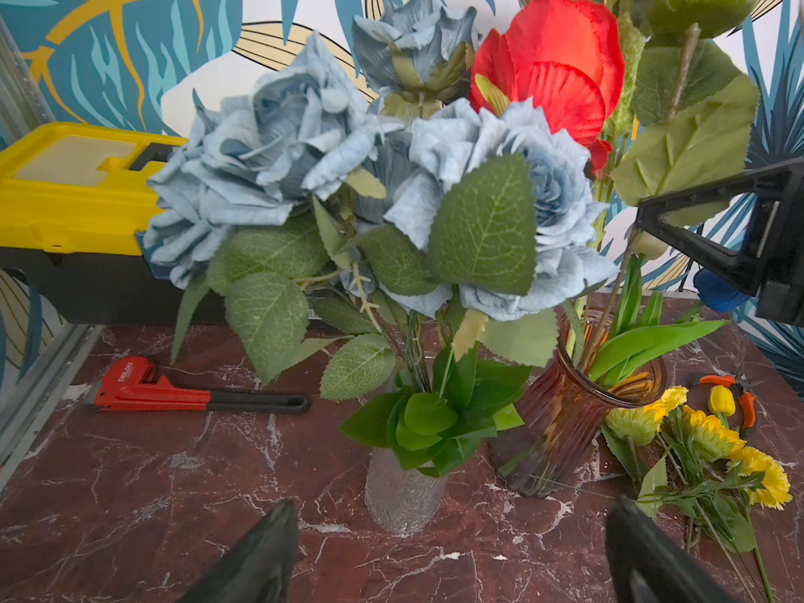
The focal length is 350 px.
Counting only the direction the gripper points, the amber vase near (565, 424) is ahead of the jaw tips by 19.2 centimetres.
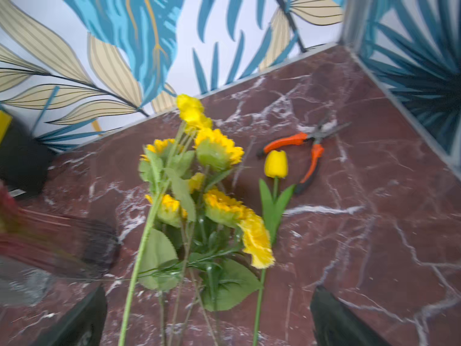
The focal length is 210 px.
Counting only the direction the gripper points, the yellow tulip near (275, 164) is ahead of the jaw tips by 25.8 centimetres.
